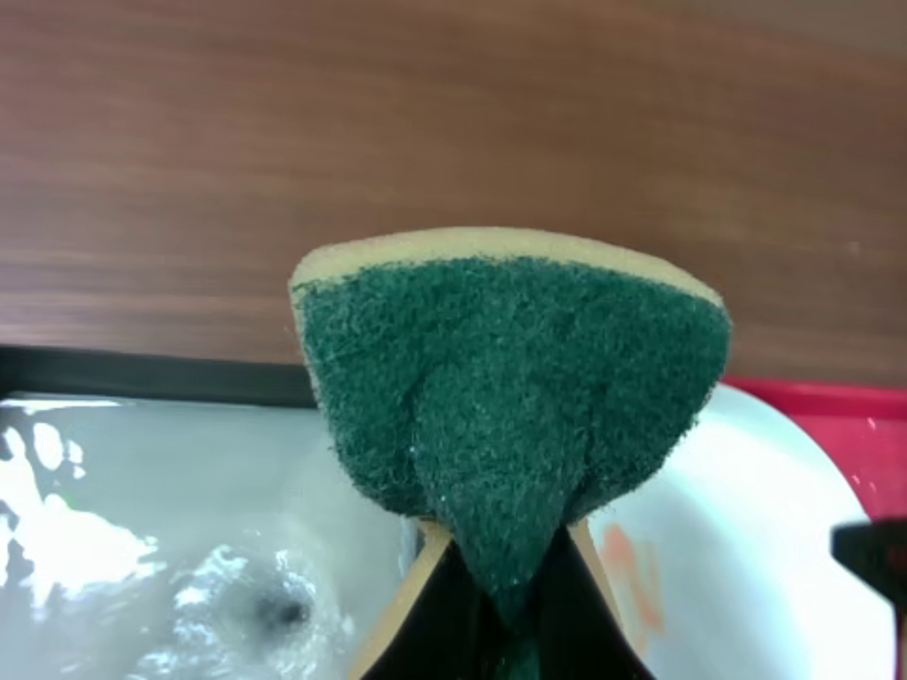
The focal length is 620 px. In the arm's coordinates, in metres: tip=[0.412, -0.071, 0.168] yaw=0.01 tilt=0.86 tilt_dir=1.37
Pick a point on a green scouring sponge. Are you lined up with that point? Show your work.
Green scouring sponge: pixel (516, 348)
Going straight down, the gripper lands at: (508, 558)
Offset right in the image ~ -0.008 m
Offset up in the image ~ 0.023 m
Image right, in the arm's axes = (cos(yaw), sin(yaw)) = (cos(0.01), sin(0.01)) = (1.000, 0.010)
Image up, in the arm's axes = (-sin(yaw), cos(yaw)) = (-0.010, 1.000)
Move = offset right * image right + offset up * image up = -0.008 * (1.000, 0.010) + 0.023 * (-0.010, 1.000) = (-0.008, 0.023) m
Target = tip + move = (0.412, -0.071) + (-0.008, 0.023) = (0.404, -0.048) m
Distance to move = sqrt((-0.008)**2 + 0.023**2) = 0.024 m
Lined up (within 0.02 m)? 0.024 >= 0.02, so no
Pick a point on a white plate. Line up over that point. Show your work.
White plate: pixel (743, 605)
Going straight down, the gripper lands at: (508, 558)
Offset right in the image ~ 0.153 m
Offset up in the image ~ -0.013 m
Image right, in the arm's axes = (cos(yaw), sin(yaw)) = (cos(0.01), sin(0.01)) = (1.000, 0.010)
Image up, in the arm's axes = (-sin(yaw), cos(yaw)) = (-0.010, 1.000)
Move = offset right * image right + offset up * image up = 0.153 * (1.000, 0.010) + (-0.013) * (-0.010, 1.000) = (0.153, -0.011) m
Target = tip + move = (0.412, -0.071) + (0.153, -0.011) = (0.565, -0.082) m
Distance to move = sqrt(0.153**2 + (-0.011)**2) = 0.153 m
Lined up before the move (within 0.02 m)? 0.153 >= 0.02, so no
